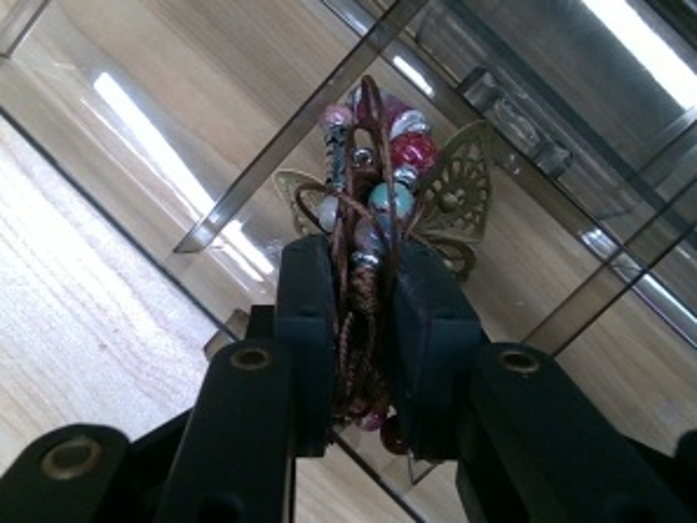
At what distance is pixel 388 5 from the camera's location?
15.3 centimetres

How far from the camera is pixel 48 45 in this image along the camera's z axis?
15.2cm

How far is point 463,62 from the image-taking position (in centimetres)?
15.3

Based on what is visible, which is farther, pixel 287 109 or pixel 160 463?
pixel 287 109

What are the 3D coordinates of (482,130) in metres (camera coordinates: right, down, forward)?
(0.038, -0.038, 0.149)

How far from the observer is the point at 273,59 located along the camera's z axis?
0.502 ft

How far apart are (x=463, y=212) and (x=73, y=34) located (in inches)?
5.12

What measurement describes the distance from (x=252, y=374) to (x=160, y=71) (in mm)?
121

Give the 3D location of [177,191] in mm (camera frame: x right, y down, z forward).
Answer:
(-52, -21, 152)

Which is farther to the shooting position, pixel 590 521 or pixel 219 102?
pixel 219 102

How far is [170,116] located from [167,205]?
0.090ft

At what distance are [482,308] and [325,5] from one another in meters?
0.102

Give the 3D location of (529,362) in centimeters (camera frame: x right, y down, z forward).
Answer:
(2.5, 1.4, 7.3)

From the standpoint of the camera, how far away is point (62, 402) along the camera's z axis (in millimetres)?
152

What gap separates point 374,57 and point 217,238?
7.2 cm

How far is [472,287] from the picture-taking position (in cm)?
15.3

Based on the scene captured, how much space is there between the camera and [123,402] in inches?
5.97

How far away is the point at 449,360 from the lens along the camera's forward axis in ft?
0.255

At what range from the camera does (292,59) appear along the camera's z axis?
0.153 meters

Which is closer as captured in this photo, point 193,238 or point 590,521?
point 590,521

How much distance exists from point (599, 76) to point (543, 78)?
0.016 m
